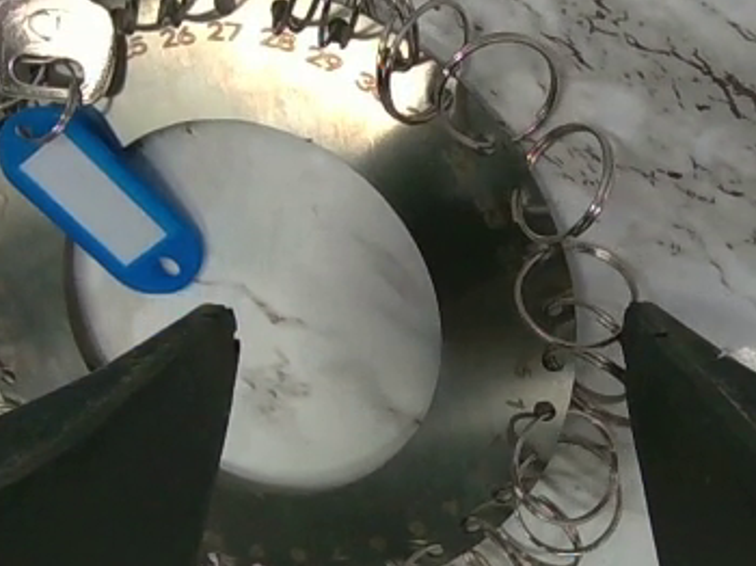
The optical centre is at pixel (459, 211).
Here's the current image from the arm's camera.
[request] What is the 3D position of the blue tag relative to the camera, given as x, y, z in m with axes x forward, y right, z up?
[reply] (0.175, -0.079, 0.007)
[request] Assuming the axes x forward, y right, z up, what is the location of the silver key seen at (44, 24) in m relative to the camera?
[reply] (0.168, -0.083, 0.037)
